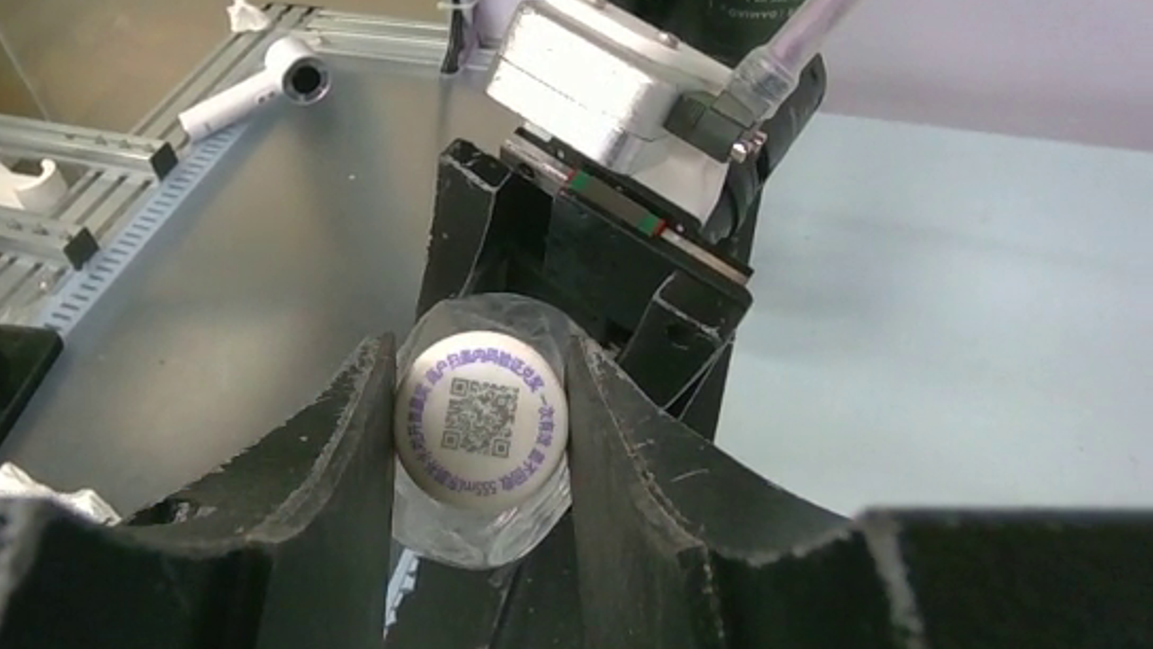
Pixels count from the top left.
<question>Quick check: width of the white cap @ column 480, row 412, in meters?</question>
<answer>0.02</answer>
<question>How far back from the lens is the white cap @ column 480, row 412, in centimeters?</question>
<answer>13</answer>
